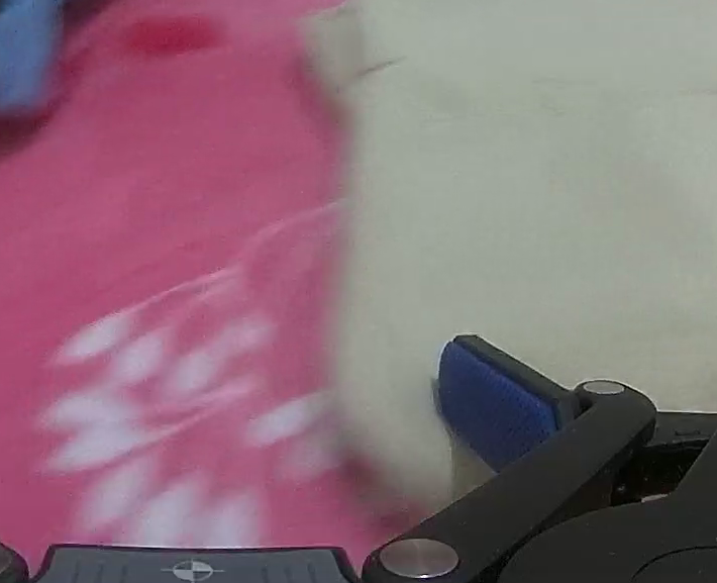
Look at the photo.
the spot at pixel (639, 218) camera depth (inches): 8
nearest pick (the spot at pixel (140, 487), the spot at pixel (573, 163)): spot at pixel (140, 487)
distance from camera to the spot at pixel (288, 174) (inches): 9
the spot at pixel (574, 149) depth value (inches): 8
